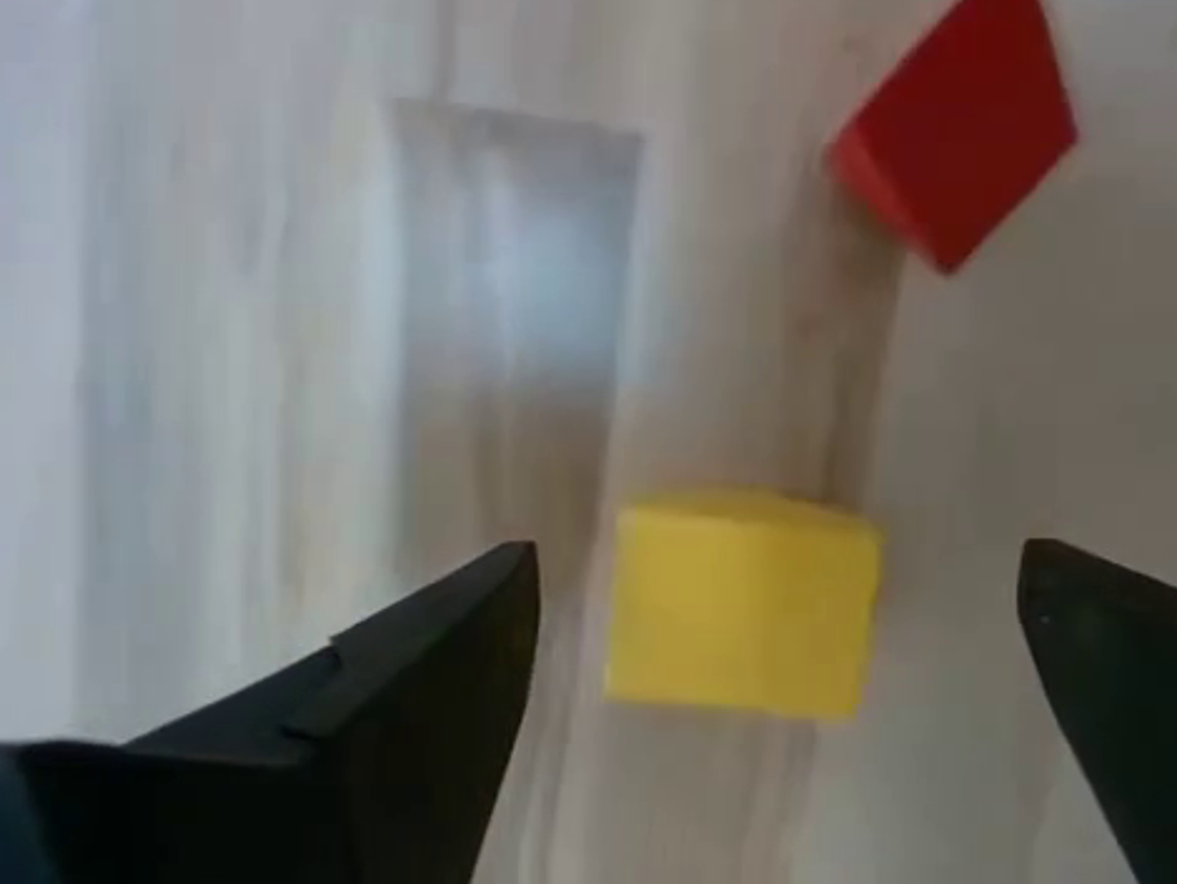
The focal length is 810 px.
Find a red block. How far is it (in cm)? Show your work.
Pixel: (955, 141)
Opposite edges: (882, 214), (1050, 38)
Size in pixels = sqrt((1050 - 882)**2 + (214 - 38)**2) = 243 px
Real size ~ 3.3 cm
Depth = focal length * real size / size in pixels = 810 * 3.3 / 243 = 11.0 cm
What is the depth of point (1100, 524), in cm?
13.8
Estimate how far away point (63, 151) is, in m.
0.126
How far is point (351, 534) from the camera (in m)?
0.137
